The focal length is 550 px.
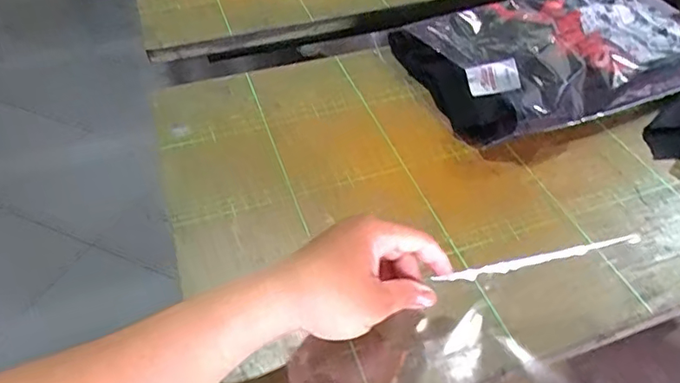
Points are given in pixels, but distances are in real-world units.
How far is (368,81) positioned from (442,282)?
33.4 centimetres

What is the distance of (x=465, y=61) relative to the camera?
58.0cm

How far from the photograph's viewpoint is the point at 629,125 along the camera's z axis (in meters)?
0.539

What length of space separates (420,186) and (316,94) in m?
0.179

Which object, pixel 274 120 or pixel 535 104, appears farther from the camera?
pixel 274 120

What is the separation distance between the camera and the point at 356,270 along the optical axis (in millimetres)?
310

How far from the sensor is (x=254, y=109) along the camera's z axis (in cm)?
56.5

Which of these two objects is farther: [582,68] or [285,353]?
[582,68]

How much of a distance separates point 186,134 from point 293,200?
13.9cm

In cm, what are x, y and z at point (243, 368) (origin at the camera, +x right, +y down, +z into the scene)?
(-6.1, 11.3, 35.8)

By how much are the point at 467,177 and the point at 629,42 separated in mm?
313

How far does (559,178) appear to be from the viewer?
488 mm

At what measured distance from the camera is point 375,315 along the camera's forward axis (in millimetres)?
316

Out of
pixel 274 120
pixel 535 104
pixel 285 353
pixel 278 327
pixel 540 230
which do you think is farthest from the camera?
pixel 274 120

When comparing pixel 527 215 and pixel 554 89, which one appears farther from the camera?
pixel 554 89

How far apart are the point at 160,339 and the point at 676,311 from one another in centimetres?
34.5

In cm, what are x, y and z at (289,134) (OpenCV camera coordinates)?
(-5.0, -5.7, 55.4)

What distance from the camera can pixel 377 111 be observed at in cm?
57.9

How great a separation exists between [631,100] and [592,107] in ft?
0.168

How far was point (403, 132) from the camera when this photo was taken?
1.772ft

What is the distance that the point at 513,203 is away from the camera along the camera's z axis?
0.470 meters

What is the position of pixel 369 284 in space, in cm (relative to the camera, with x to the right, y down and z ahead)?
(1.7, 5.3, 31.4)

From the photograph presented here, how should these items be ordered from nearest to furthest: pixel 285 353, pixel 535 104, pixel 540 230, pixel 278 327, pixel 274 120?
1. pixel 278 327
2. pixel 285 353
3. pixel 540 230
4. pixel 535 104
5. pixel 274 120
